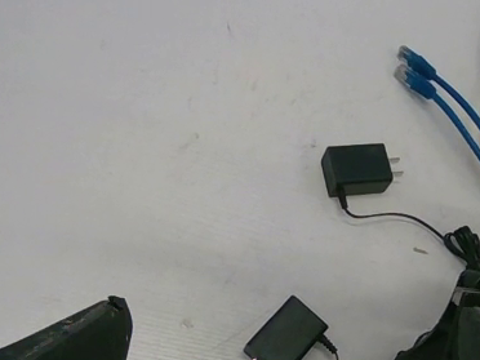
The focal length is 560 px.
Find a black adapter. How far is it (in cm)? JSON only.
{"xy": [356, 170], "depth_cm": 44.2}
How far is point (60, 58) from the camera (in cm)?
44.9
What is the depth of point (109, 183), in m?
0.420
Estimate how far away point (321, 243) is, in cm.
44.0
